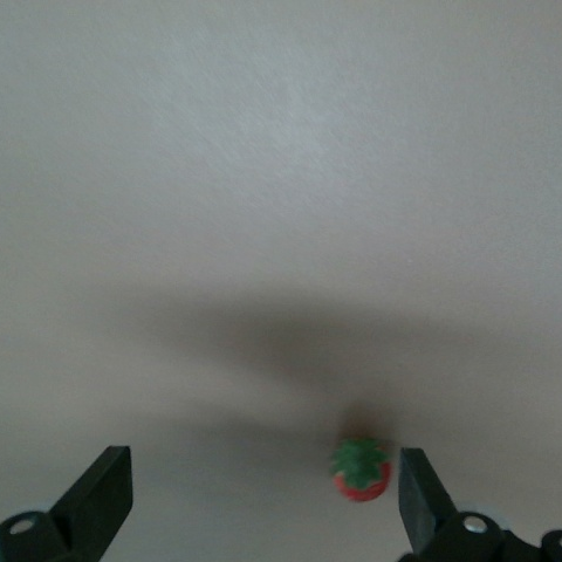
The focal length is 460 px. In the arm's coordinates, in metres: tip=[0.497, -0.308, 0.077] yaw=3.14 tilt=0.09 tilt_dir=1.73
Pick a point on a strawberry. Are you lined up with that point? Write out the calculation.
Strawberry: pixel (362, 471)
Where the gripper would land: (273, 373)
Offset right in the image ≈ 0.046 m
Offset up in the image ≈ -0.050 m
Image right, in the arm's axes = (cos(yaw), sin(yaw)) = (cos(3.14), sin(3.14)) = (-1.000, 0.002)
Image up, in the arm's axes = (-sin(yaw), cos(yaw)) = (-0.002, -1.000)
Move = offset right × image right + offset up × image up = 0.046 × (-1.000, 0.002) + (-0.050) × (-0.002, -1.000) = (-0.046, 0.050) m
Target = tip + move = (0.497, -0.308) + (-0.046, 0.050) = (0.451, -0.258) m
Length of the move = √((-0.046)² + 0.050²) = 0.068 m
Lined up (within 0.02 m)? 0.068 ≥ 0.02, so no
